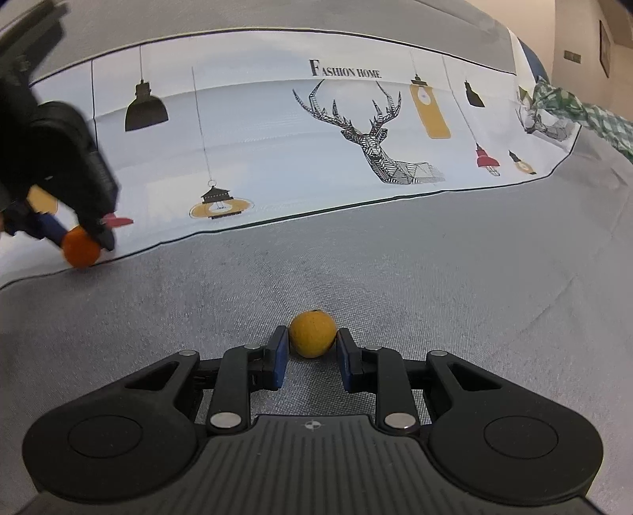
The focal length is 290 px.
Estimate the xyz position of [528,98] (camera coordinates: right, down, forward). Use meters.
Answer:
(0.631, -0.492, 0.595)

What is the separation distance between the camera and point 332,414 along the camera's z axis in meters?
0.127

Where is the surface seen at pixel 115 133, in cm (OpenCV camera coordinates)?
(-24.1, -16.0, 27.3)

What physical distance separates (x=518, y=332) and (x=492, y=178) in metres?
0.370

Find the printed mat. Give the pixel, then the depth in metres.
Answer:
(276, 131), 0.353 metres

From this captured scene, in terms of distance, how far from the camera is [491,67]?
509 millimetres

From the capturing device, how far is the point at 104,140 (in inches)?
10.62

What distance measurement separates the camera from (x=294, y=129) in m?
0.361

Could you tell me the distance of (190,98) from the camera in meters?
0.302

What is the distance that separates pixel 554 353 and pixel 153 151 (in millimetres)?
439

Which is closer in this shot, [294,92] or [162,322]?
[162,322]

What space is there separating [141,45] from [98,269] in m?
0.289

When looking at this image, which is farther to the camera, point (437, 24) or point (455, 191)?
point (437, 24)

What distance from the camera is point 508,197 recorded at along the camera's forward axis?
37.7 cm

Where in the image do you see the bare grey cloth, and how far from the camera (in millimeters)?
(435, 285), 204 millimeters

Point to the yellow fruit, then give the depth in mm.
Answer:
(312, 334), 131 mm

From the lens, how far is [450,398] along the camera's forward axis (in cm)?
6.3

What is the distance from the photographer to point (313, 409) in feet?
0.422

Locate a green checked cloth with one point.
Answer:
(594, 118)

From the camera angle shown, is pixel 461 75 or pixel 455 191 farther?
pixel 461 75

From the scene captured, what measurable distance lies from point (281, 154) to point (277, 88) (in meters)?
0.097
